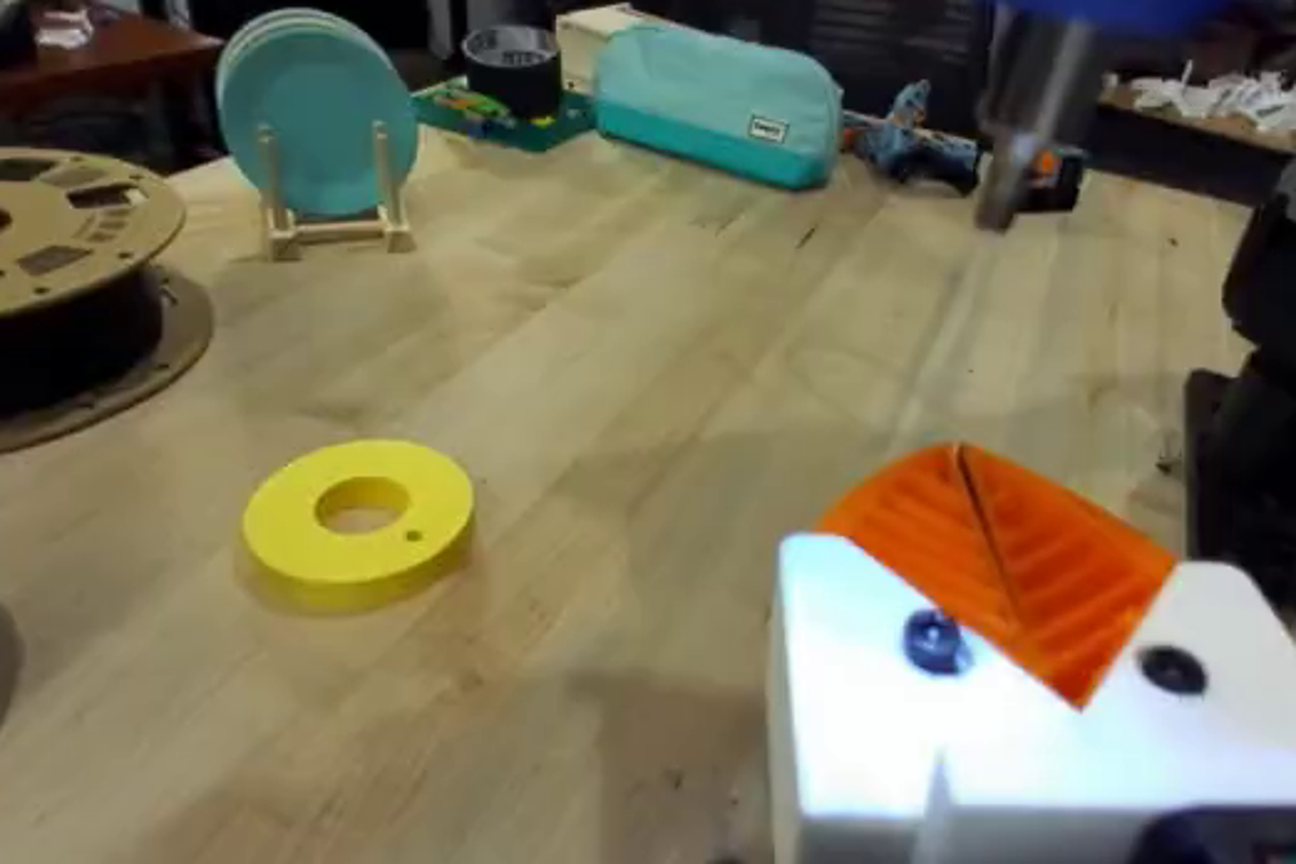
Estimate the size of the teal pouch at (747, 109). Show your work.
Physical size ≈ 22.1 cm
Endpoints: (598, 71), (838, 132)
Apparent size = √((838 - 598)² + (132 - 71)²) = 248 px
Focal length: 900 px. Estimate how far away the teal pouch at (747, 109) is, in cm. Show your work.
Depth = focal length × physical size / apparent size = 900 × 22.1 / 248 = 80.2 cm
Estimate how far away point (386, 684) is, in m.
0.328
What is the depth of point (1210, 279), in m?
0.719
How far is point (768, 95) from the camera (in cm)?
75.5
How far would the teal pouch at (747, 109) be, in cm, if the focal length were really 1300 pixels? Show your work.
Depth = focal length × physical size / apparent size = 1300 × 22.1 / 248 = 115.8 cm
